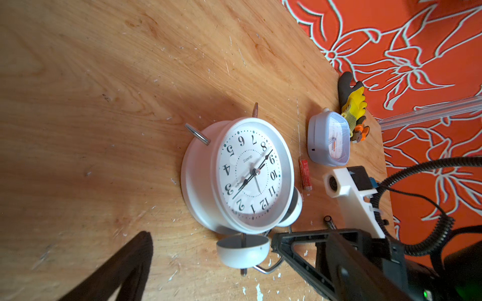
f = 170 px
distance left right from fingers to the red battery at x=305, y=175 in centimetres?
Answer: right: 10.4
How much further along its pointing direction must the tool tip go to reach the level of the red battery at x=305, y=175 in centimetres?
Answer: 17.1
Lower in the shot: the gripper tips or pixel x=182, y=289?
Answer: pixel x=182, y=289
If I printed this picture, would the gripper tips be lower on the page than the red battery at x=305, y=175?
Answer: yes
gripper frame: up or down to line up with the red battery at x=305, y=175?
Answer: down
